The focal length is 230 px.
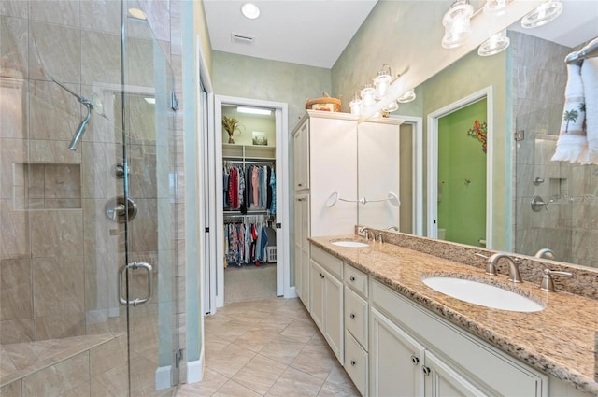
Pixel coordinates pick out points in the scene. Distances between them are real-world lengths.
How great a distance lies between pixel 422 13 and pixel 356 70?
953mm

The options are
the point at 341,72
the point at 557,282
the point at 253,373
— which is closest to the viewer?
the point at 557,282

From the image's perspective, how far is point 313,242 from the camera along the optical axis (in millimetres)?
2160

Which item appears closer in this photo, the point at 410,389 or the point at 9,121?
the point at 410,389

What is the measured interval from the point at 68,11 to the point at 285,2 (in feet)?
5.07

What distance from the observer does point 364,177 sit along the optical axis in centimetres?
238

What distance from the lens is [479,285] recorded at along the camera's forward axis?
1035 millimetres

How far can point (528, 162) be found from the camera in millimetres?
983

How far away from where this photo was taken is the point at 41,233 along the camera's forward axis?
1271mm

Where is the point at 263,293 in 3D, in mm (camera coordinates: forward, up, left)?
(3025, -1246, 458)

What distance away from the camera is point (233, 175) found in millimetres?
3848

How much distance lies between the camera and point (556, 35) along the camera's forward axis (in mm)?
907

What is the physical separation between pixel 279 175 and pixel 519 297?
239 centimetres

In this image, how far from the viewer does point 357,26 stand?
234cm

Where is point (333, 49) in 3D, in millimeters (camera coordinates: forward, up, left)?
(2711, 1740, -399)

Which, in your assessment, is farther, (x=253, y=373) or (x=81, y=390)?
(x=253, y=373)

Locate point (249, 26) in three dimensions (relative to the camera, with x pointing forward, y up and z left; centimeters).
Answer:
(233, 173, 50)

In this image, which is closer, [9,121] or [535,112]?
[535,112]

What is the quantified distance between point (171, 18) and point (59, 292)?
1.81 m

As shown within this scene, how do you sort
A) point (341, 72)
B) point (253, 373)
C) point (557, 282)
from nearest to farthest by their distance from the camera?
point (557, 282), point (253, 373), point (341, 72)

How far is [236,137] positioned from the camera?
4336 mm

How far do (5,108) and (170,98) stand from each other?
29.5 inches

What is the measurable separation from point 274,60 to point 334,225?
7.09 feet
